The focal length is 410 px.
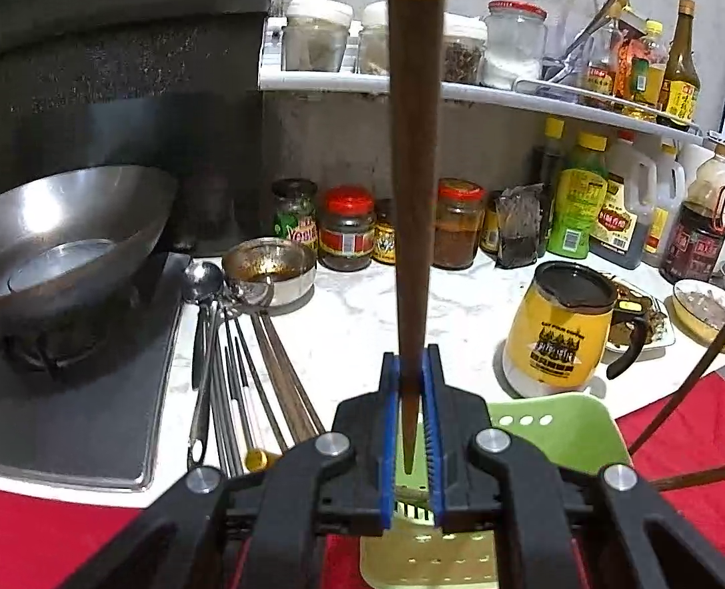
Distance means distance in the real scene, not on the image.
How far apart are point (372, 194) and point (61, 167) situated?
1.676 ft

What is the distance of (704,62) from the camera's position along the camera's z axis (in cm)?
59.8

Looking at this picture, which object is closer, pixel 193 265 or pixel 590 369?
pixel 590 369

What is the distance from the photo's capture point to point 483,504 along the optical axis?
65 mm

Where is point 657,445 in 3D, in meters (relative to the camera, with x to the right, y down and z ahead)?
(0.304, 0.168, 0.331)

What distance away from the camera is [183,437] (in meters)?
0.342

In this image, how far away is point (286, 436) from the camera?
35.8cm

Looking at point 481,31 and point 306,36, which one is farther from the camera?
point 481,31

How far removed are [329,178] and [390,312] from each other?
230 mm

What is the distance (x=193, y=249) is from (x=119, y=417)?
1.106 ft

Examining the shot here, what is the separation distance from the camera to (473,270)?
652 millimetres

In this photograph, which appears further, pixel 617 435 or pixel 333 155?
pixel 333 155

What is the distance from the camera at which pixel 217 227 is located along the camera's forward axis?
1.987 feet

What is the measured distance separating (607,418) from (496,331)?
1.018ft

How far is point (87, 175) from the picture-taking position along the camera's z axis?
0.482m

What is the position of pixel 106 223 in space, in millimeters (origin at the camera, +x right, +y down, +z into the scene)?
(-353, -88, 478)

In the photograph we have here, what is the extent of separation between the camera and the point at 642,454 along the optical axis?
0.323 meters
